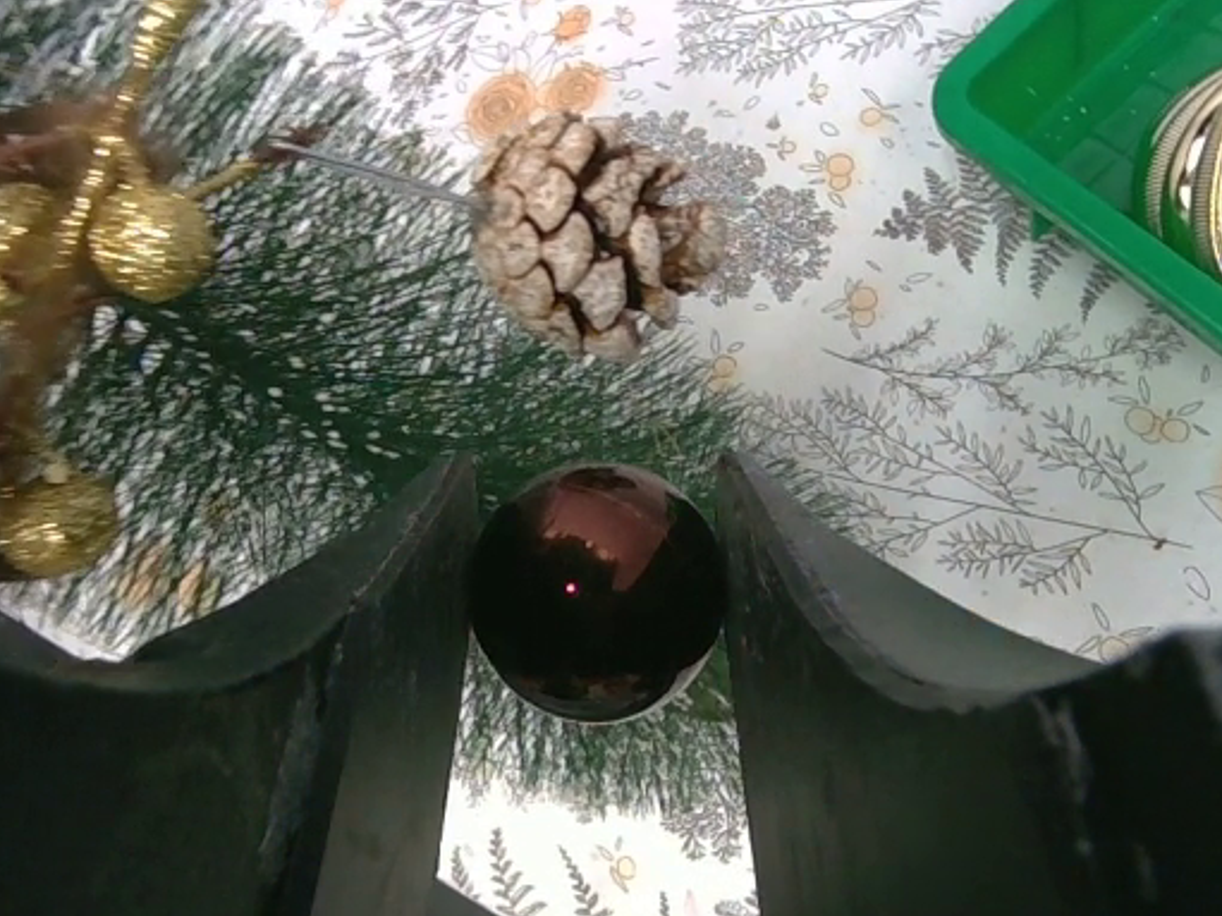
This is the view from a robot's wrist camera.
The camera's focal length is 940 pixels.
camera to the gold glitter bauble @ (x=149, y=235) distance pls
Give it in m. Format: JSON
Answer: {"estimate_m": 0.098}
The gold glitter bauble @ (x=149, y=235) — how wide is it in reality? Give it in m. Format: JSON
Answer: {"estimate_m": 0.013}
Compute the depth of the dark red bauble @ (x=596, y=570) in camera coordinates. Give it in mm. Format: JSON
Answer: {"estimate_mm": 120}
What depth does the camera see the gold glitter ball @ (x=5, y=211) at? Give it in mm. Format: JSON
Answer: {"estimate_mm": 99}
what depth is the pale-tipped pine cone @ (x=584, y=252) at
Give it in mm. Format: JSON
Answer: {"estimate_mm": 143}
